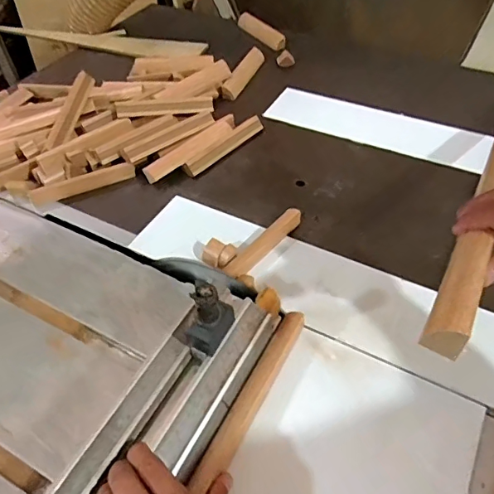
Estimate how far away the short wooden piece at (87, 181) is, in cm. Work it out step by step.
Opposite edges: (29, 200), (135, 168)
True span ≈ 17.3 cm
Span in pixels = √((135 - 29)² + (200 - 168)²) = 111 px
Focal length ≈ 470 px
Distance = focal length × true span / span in pixels = 470 × 17.3 / 111 = 73.3 cm
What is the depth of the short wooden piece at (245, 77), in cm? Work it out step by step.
Opposite edges: (261, 51), (224, 98)
True span ≈ 11.9 cm
Span in pixels = √((261 - 224)² + (98 - 51)²) = 60 px
Distance = focal length × true span / span in pixels = 470 × 11.9 / 60 = 93.2 cm
